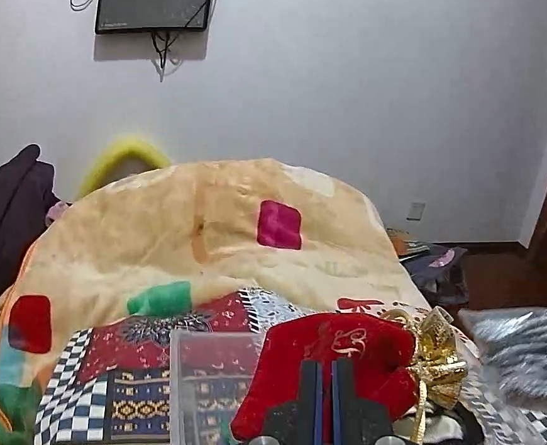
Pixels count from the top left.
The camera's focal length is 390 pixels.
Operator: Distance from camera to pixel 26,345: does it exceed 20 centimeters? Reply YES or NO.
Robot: YES
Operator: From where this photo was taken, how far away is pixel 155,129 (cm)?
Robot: About 138.5 centimeters from the camera.
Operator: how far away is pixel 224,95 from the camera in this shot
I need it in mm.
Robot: Approximately 1391 millimeters.
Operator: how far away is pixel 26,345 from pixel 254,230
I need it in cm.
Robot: I'd say 43.3 centimeters.
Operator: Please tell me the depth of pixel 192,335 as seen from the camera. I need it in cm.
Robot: 28.3 centimeters or so.
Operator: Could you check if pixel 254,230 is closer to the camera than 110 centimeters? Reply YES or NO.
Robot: YES
